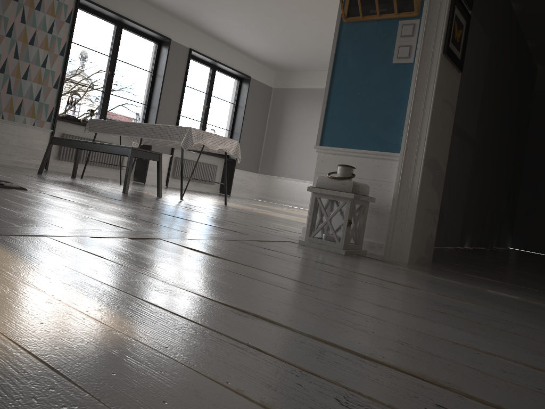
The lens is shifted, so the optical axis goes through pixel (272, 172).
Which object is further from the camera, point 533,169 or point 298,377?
point 533,169

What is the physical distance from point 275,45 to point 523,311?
7891mm

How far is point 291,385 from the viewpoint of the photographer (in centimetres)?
67

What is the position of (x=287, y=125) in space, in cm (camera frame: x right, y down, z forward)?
(34, -104, 1058)

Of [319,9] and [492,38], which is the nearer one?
[492,38]

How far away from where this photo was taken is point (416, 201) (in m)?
2.57

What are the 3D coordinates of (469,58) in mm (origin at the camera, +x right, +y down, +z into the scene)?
(1917, -1108, 4579)

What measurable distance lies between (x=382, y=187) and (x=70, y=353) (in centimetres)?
227

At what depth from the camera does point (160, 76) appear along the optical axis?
27.5 ft

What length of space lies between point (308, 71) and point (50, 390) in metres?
10.3

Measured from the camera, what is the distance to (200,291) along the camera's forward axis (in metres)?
1.13

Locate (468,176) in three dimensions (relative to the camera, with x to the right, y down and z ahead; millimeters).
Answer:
(2103, 45, 5048)

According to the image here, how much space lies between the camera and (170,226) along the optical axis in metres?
2.40

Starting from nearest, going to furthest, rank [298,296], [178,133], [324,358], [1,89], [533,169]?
[324,358]
[298,296]
[178,133]
[1,89]
[533,169]

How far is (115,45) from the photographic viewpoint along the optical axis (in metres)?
7.76

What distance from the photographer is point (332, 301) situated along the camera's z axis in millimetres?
1278

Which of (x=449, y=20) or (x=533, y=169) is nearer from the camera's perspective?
(x=449, y=20)

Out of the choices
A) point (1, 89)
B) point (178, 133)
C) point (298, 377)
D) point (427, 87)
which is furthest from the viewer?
point (1, 89)

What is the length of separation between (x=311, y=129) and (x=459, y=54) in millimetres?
7394

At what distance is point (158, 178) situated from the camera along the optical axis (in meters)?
4.86

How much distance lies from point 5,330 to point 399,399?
0.58 m

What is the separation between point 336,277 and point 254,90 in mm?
9009

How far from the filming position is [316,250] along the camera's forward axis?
2433mm
